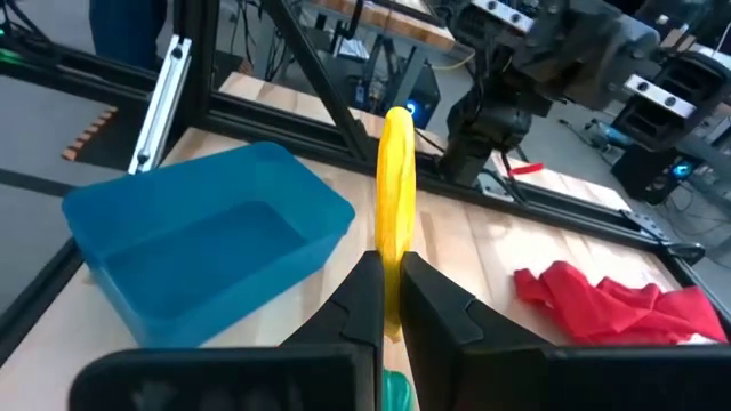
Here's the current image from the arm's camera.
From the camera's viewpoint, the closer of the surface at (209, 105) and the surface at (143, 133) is the surface at (143, 133).
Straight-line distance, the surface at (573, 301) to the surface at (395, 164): 333 mm.
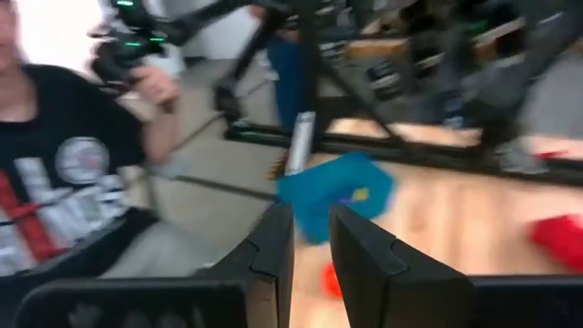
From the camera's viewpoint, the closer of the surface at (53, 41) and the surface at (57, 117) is the surface at (57, 117).
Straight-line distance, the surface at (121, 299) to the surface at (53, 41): 3070 mm.
